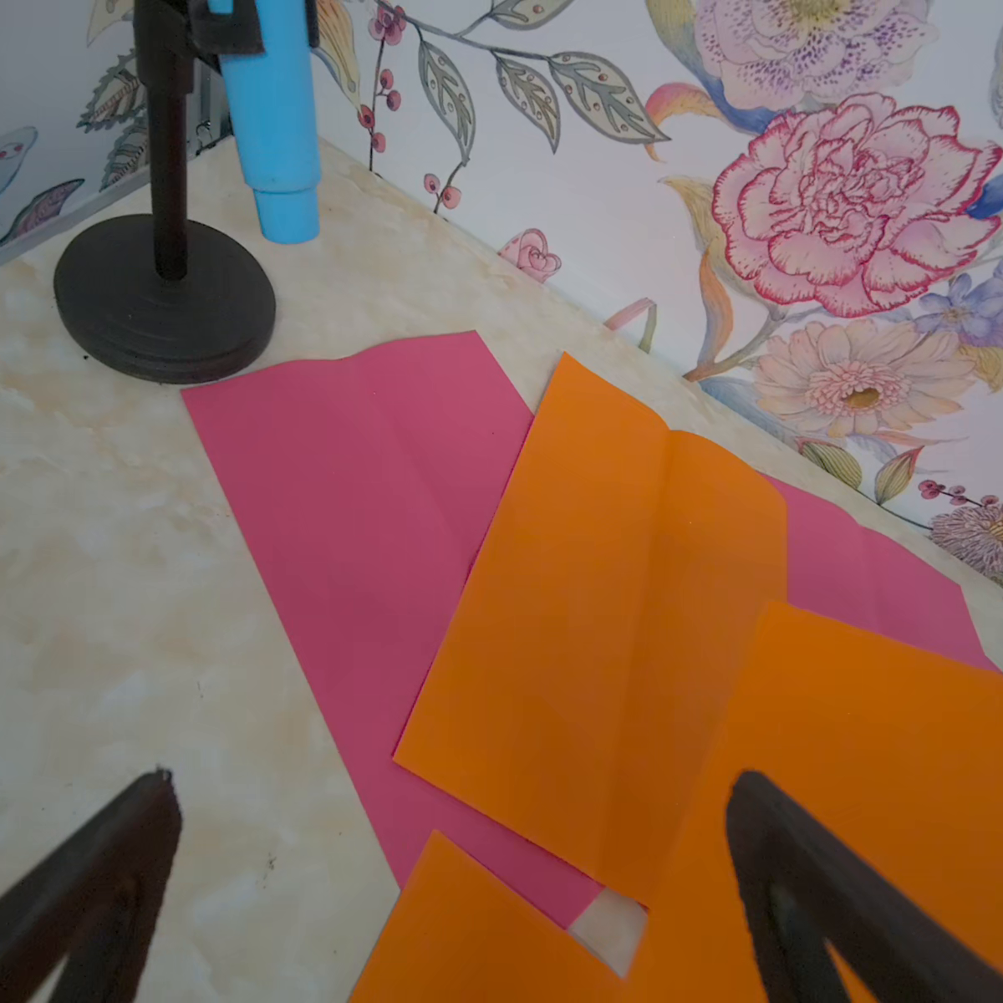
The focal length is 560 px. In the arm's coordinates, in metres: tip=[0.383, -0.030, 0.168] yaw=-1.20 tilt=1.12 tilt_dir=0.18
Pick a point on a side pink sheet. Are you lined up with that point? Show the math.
Side pink sheet: at (363, 450)
Where the gripper would land if lowered vertically: (305, 864)
Gap right in the picture ≈ 0.005 m
Gap up in the picture ≈ 0.188 m
Picture right, in the arm's axes = (cos(yaw), sin(yaw)) = (cos(-1.20), sin(-1.20)) = (0.362, -0.932)
Picture up, in the arm's axes = (-sin(yaw), cos(yaw)) = (0.932, 0.362)
Move = gap right · picture right + gap up · picture up = 0.005 · (0.362, -0.932) + 0.188 · (0.932, 0.362) = (0.177, 0.063) m
Goal = tip + move = (0.383, -0.030) + (0.177, 0.063) = (0.560, 0.033) m
Distance to move = √(0.177² + 0.063²) = 0.188 m
Lined up (within 0.02 m)? 0.188 ≥ 0.02, so no
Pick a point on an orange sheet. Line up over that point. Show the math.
Orange sheet: at (630, 562)
Where the gripper would land if lowered vertically: (305, 864)
Gap right in the picture ≈ 0.177 m
Gap up in the picture ≈ 0.152 m
Picture right, in the arm's axes = (cos(yaw), sin(yaw)) = (cos(-1.20), sin(-1.20)) = (0.362, -0.932)
Picture up, in the arm's axes = (-sin(yaw), cos(yaw)) = (0.932, 0.362)
Move = gap right · picture right + gap up · picture up = 0.177 · (0.362, -0.932) + 0.152 · (0.932, 0.362) = (0.206, -0.110) m
Goal = tip + move = (0.383, -0.030) + (0.206, -0.110) = (0.589, -0.140) m
Distance to move = √(0.206² + (-0.110)²) = 0.234 m
Lined up already (within 0.02 m)? 0.234 ≥ 0.02, so no
